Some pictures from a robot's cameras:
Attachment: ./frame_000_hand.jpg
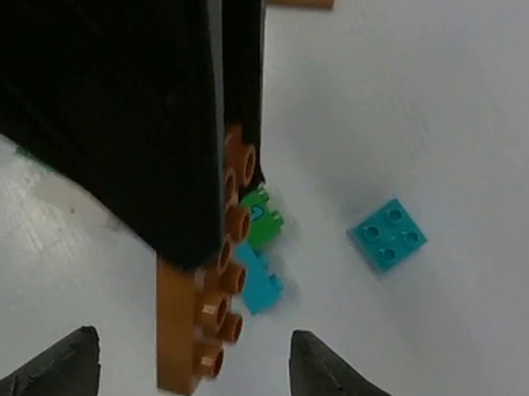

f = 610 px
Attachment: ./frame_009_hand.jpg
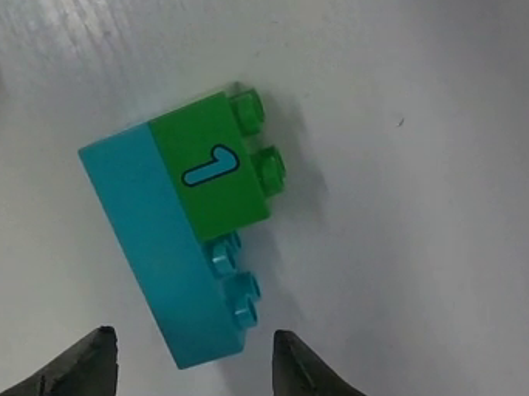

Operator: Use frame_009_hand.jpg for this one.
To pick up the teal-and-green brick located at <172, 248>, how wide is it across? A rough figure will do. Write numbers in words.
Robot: Four centimetres.
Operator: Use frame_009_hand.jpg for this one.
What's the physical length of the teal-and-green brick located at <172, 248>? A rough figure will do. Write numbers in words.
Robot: Six centimetres.
